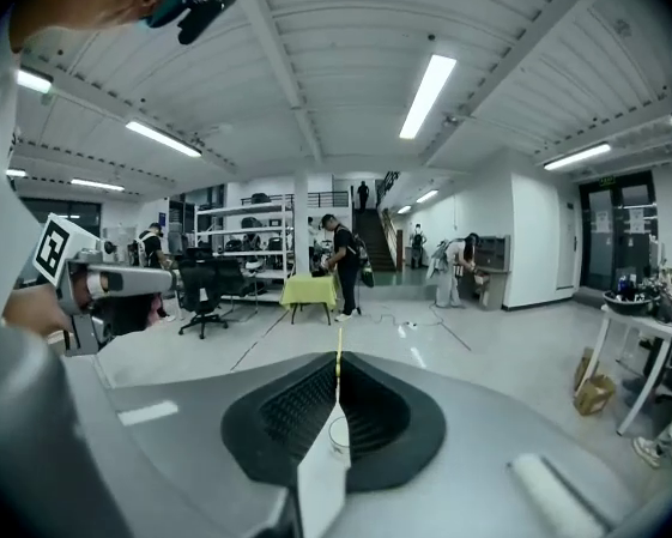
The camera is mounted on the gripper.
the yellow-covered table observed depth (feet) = 8.0
